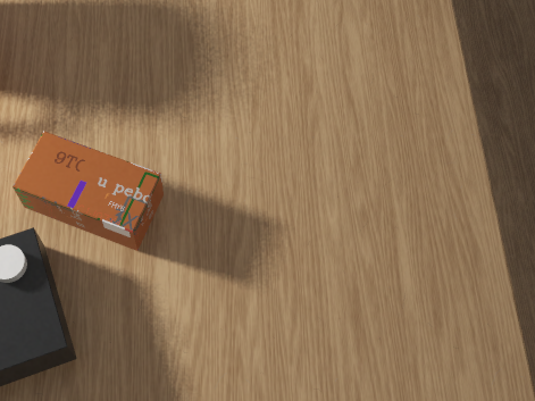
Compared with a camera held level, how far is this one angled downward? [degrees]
66
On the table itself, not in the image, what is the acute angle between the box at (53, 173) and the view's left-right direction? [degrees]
20
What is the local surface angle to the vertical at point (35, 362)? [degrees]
2
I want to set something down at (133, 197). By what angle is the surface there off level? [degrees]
0
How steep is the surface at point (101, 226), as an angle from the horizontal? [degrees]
89
